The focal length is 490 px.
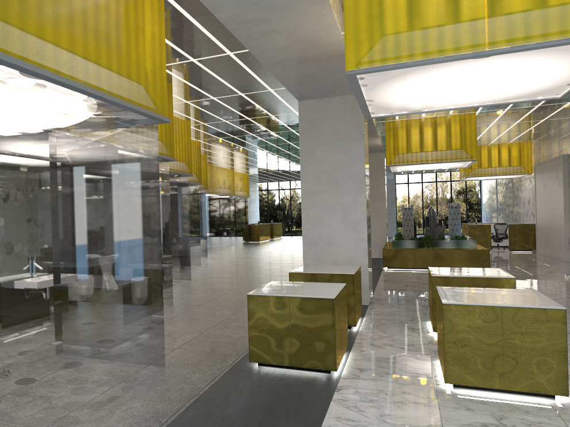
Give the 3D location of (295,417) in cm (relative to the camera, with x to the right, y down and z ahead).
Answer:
(9, 236, 583)

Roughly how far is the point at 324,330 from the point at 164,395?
8.12 feet

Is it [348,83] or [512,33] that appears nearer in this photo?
[512,33]

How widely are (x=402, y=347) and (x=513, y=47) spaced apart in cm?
511

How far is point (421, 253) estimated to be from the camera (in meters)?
21.0

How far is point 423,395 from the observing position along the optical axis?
6.79 metres

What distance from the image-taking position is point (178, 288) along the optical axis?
15.7 metres

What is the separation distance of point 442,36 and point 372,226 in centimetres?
2073

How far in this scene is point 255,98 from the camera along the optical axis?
1510 cm

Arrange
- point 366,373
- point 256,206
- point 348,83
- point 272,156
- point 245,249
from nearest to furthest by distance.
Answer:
1. point 366,373
2. point 348,83
3. point 272,156
4. point 245,249
5. point 256,206

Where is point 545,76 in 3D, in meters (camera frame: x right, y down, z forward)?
(3.45, -1.87, 7.78)

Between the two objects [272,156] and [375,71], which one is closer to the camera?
[375,71]

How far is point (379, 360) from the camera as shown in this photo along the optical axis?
8.31m

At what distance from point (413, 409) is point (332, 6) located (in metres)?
5.58

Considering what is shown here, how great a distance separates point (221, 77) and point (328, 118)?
3014 mm

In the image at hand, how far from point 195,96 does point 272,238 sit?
114 feet

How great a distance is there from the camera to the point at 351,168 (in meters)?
13.3

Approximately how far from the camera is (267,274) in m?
19.5

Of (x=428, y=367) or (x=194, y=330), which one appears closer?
(x=428, y=367)

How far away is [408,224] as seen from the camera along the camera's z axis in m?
23.2

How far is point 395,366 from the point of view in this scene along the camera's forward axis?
8008 millimetres

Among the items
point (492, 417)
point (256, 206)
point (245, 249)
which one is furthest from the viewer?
point (256, 206)

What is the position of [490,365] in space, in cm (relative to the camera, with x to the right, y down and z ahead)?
(248, 191, 691)
